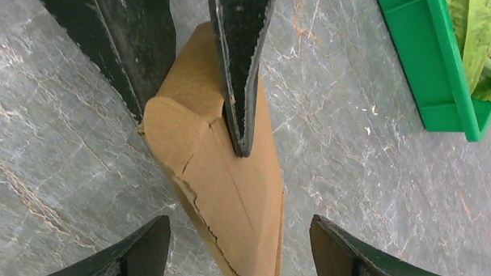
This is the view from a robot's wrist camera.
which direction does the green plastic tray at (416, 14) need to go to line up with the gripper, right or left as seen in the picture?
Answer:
left
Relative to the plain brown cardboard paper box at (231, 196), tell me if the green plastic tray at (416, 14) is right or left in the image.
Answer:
right
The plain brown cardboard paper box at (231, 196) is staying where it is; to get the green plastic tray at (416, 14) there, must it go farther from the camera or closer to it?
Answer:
closer
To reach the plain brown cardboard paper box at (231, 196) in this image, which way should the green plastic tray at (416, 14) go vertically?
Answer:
down
